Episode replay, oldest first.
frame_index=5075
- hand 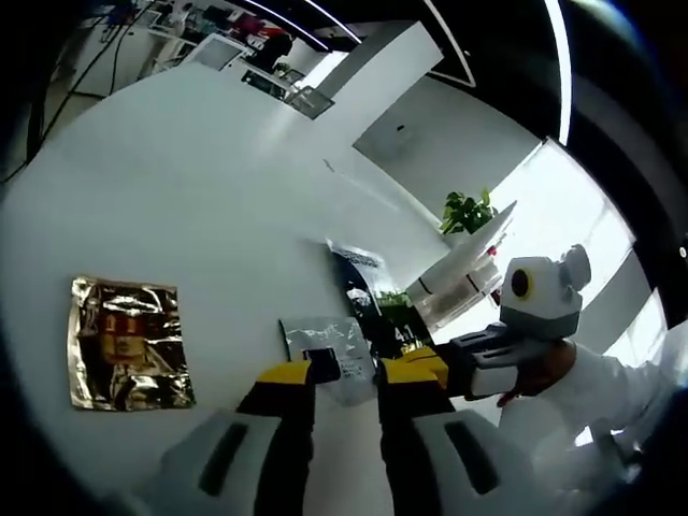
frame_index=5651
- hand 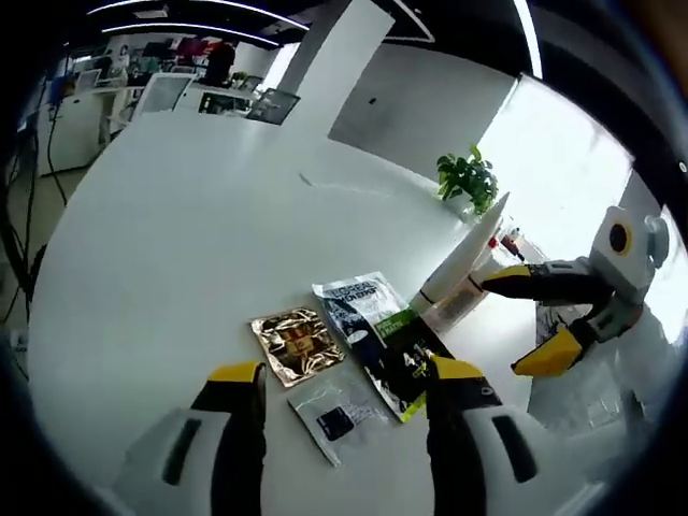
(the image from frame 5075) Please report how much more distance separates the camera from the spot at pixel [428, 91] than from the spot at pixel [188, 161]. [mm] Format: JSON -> {"value_mm": 2666}
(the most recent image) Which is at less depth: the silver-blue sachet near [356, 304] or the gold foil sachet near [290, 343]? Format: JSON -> {"value": "gold foil sachet"}
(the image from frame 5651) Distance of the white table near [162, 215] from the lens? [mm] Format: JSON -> {"value_mm": 197}
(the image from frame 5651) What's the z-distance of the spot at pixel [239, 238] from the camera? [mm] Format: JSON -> {"value_mm": 235}
